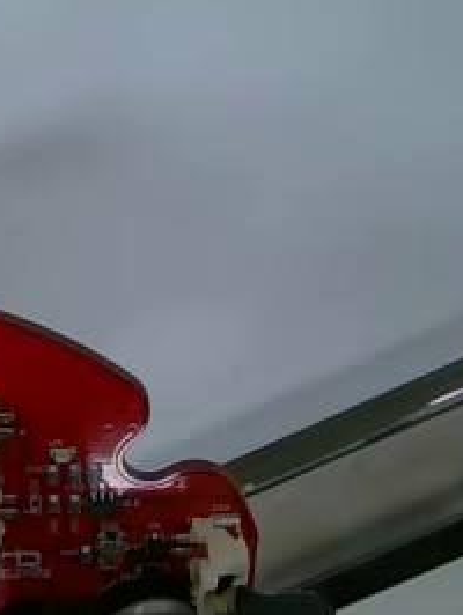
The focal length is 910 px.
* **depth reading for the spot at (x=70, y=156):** 17 cm
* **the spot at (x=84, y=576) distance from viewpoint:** 11 cm
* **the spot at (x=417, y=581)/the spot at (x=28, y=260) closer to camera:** The spot at (x=28, y=260)
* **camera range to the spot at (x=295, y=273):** 19 cm
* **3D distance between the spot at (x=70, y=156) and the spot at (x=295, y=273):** 5 cm
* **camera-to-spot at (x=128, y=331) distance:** 19 cm
